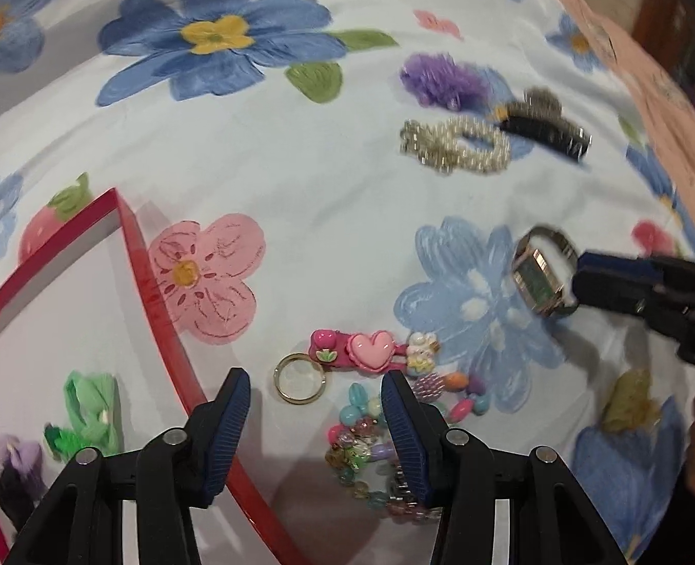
Q: does the spot at pixel <398, 346> exceed 8.2 centimeters in distance from the camera
A: yes
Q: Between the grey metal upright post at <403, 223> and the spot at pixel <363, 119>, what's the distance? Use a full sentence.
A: I can't find the grey metal upright post in this picture.
Q: Could you estimate how far the spot at pixel <502, 481> is from the camera? Tell me briefly.
A: That's 6.4 centimeters.
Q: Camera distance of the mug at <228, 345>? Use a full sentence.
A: This image doesn't seem to have a mug in it.
Q: Give a pixel on a red tray, and its distance along the optical axis in cm.
A: <151, 293>, 13.2 centimeters
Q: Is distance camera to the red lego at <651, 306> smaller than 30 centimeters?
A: I'd need a view that shows the red lego, and this one doesn't.
